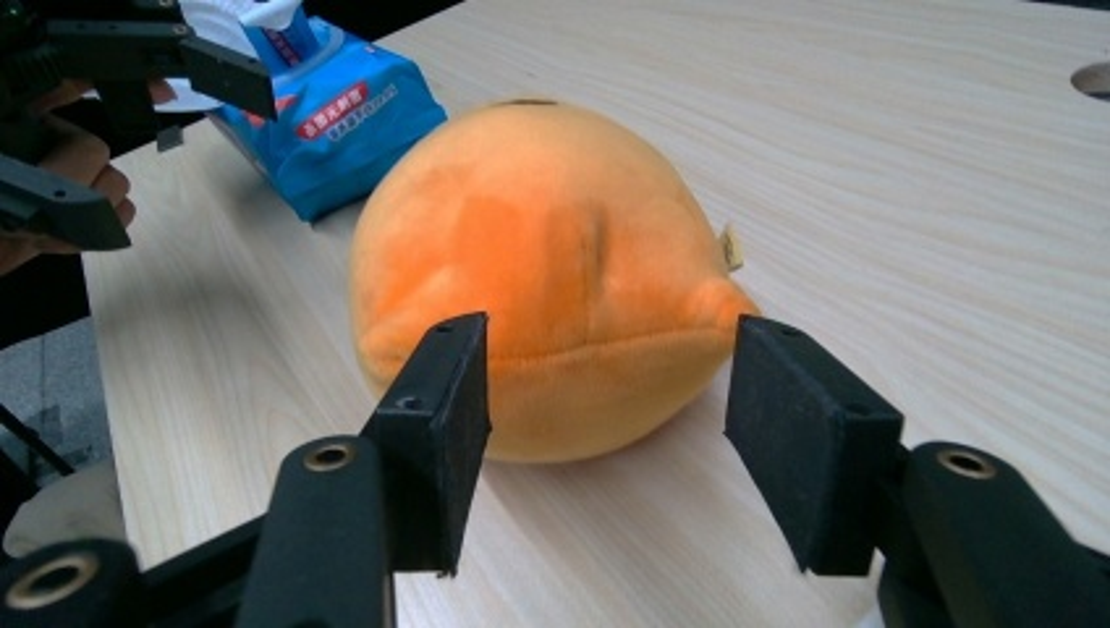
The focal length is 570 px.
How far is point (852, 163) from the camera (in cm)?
30.1
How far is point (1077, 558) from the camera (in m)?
0.051
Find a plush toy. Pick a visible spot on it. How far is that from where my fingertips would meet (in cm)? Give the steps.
Where the fingertips would meet: at (599, 347), depth ≈ 11.2 cm
Plush toy: at (551, 276), depth ≈ 14.4 cm
Ahead = object depth − fingertip depth = 14.4 − 11.2 = 3.2 cm
Right of the fingertips ≈ -1.0 cm
Down from the fingertips ≈ -1.6 cm
Distance = √(ahead² + right² + down²) = √(3.2² + (-1.0)² + (-1.6)²) = 3.7 cm
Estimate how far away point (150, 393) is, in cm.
28.2
